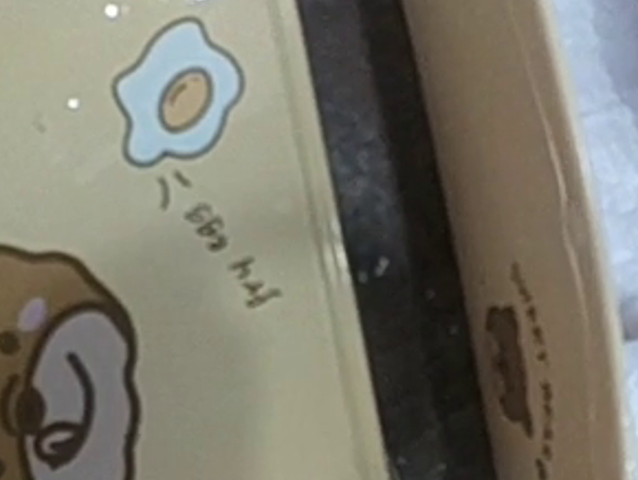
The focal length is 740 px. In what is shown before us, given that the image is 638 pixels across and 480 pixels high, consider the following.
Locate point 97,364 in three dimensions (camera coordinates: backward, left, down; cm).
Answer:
(-10.4, 3.3, 1.7)

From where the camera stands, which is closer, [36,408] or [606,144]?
[36,408]

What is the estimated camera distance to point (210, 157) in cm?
10.9

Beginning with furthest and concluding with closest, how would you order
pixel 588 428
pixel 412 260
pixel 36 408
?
pixel 412 260, pixel 36 408, pixel 588 428

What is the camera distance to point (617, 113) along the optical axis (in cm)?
12.5

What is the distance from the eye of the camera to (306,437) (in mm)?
106

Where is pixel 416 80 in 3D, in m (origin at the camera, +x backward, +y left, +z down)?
(-0.127, -0.017, -0.028)

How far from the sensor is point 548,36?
7.6 cm

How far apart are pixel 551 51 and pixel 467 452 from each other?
7.3cm

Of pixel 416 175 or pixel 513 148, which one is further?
pixel 416 175

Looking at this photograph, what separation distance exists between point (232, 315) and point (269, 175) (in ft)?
0.070

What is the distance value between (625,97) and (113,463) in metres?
0.106

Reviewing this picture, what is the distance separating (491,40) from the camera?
3.59 inches

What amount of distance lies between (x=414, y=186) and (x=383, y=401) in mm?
37

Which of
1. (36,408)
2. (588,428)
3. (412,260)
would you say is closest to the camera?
(588,428)

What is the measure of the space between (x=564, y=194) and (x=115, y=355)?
0.216 feet

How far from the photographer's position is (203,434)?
0.104 m

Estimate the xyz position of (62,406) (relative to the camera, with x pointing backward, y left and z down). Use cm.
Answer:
(-10.3, 3.8, 2.3)

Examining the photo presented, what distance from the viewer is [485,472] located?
0.122m

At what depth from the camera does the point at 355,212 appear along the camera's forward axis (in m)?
0.123

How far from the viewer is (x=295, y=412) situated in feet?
0.348

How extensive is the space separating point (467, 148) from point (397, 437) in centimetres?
4.9

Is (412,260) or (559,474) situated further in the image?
(412,260)
